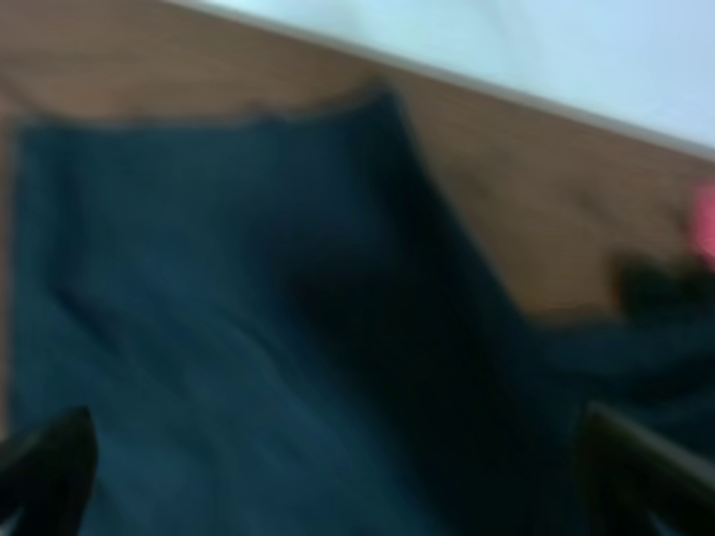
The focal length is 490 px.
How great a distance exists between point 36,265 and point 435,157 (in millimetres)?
272

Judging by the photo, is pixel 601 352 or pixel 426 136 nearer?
pixel 601 352

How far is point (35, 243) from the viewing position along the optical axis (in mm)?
268

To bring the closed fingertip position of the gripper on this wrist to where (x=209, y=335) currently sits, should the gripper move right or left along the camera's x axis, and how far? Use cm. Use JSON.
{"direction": "left", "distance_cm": 8.0}

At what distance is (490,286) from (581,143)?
0.161 m

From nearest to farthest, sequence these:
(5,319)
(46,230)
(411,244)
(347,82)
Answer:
1. (5,319)
2. (46,230)
3. (411,244)
4. (347,82)

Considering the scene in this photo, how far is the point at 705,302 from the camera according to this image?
14.78 inches

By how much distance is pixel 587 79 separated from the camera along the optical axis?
37.2 cm

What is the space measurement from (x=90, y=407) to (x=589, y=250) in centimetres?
34.5

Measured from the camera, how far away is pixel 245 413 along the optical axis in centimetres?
26.6

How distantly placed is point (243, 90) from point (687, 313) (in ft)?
1.191

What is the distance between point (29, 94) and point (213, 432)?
24.7cm

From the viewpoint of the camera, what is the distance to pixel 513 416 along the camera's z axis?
1.001 feet

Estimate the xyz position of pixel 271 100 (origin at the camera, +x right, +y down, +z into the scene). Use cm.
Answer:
(-6.2, -12.0, 34.3)

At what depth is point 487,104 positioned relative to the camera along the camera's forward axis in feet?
1.288

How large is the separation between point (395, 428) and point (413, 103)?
239 millimetres

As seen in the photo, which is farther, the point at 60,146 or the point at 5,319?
the point at 60,146

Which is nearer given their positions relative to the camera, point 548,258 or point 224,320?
point 224,320

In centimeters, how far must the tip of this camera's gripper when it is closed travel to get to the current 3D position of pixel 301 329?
19.8

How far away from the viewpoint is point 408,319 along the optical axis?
31.1cm

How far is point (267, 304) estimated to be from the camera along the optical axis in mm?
291

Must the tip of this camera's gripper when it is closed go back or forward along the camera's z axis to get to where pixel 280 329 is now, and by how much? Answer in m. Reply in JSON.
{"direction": "forward", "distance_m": 0.193}

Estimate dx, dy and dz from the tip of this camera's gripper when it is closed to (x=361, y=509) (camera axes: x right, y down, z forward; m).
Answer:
(0.008, 0.098, 0.169)

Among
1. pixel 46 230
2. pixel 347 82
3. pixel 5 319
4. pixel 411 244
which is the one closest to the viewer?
pixel 5 319

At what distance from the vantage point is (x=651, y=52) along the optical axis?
34.3cm

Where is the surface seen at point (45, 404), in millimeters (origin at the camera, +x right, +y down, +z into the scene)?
(-163, 71, 242)

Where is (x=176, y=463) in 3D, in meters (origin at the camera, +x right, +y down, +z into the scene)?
(-0.095, 0.103, 0.248)
